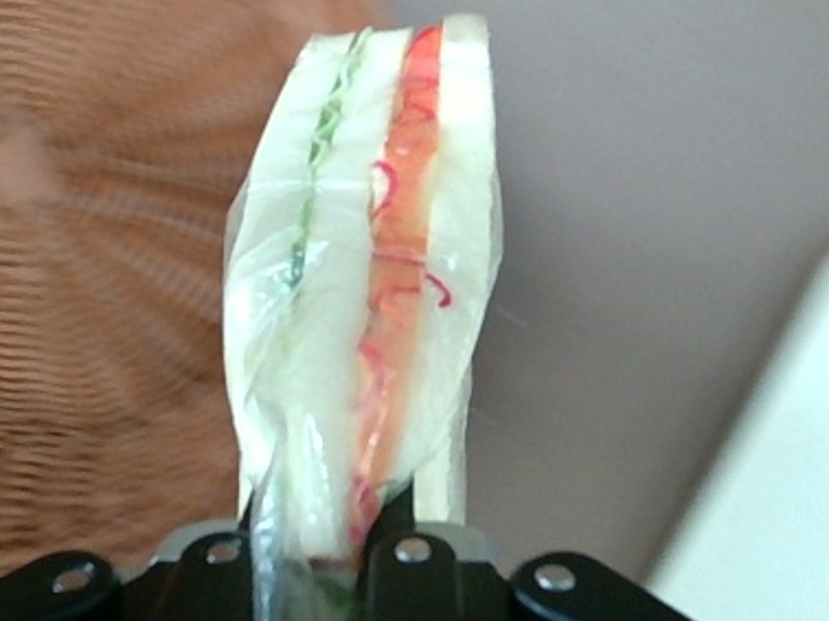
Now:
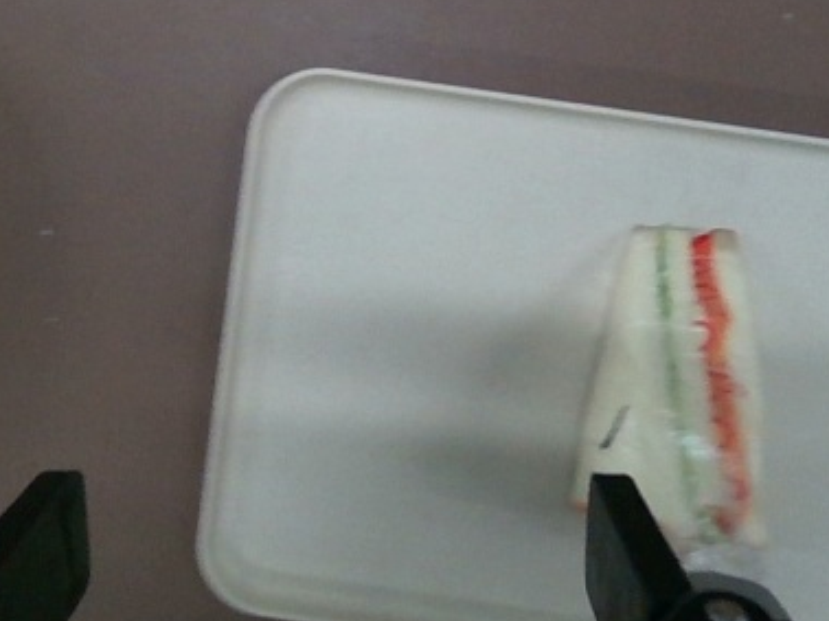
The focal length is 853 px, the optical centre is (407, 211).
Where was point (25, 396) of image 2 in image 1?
hidden
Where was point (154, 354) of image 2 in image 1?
[591, 487]
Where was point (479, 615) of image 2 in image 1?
out of view
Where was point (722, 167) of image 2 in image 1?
out of view
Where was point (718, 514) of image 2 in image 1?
out of view
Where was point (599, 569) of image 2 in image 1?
on the gripper
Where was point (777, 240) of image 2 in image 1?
out of view
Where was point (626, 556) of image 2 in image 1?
on the gripper
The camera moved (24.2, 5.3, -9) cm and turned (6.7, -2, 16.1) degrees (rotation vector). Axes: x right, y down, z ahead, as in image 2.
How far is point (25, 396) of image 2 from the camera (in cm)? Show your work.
In image 1: hidden, so can't triangulate
Depth by eye: about 41.8 cm
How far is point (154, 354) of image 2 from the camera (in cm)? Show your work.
In image 1: (591, 487)
Lens distortion: small
Without the rotation = (591, 487) rotated by (-6.7, 2, -16.1) degrees = (718, 533)
Disparity in x = 718 - 154 = 564 px
Pixels from centre = 718 - 407 = 311 px
Depth = (focal length * move right - pixels from centre * move ahead) / disparity = (853 * 24.2 - 311 * (-9)) / 564 = (20642.6 - (-2799)) / 564 = 23441.6 / 564 = 41.6 cm
